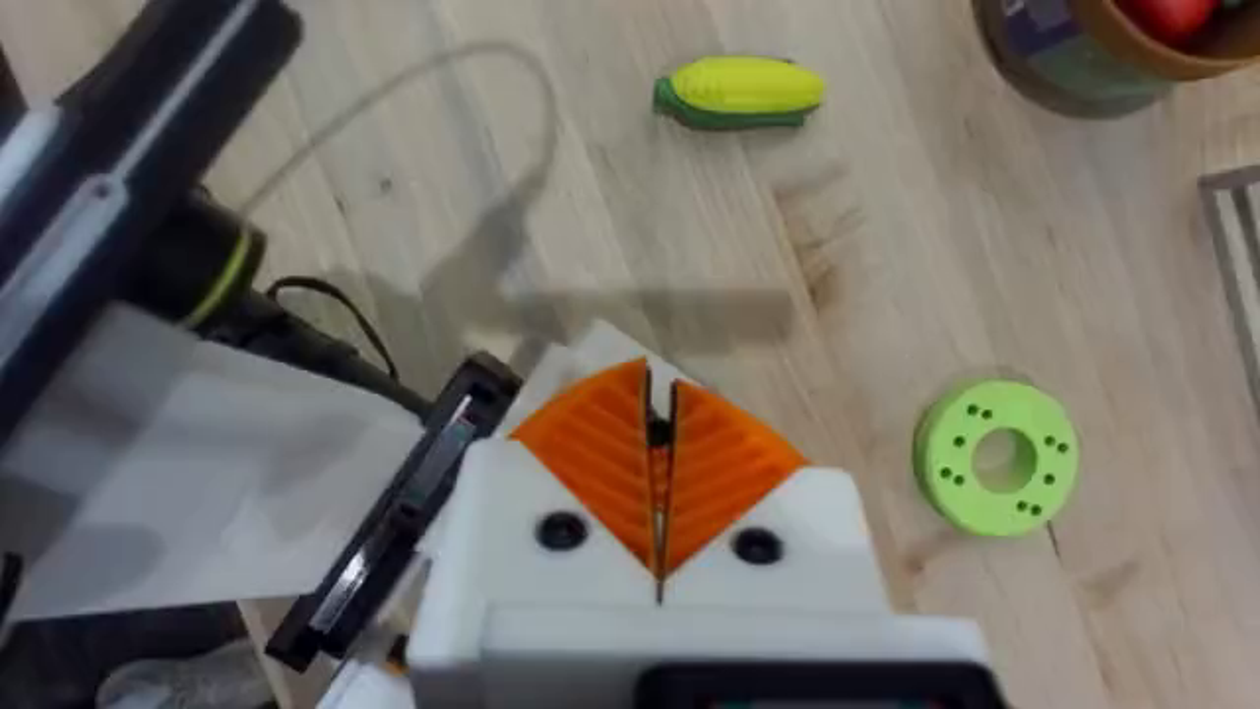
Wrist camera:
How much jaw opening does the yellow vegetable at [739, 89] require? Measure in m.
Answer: 0.036 metres.
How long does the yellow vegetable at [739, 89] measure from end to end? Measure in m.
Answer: 0.091 metres.
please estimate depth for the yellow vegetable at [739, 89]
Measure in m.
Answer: 0.370 metres.
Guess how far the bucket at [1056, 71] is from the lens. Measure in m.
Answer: 0.376 metres.
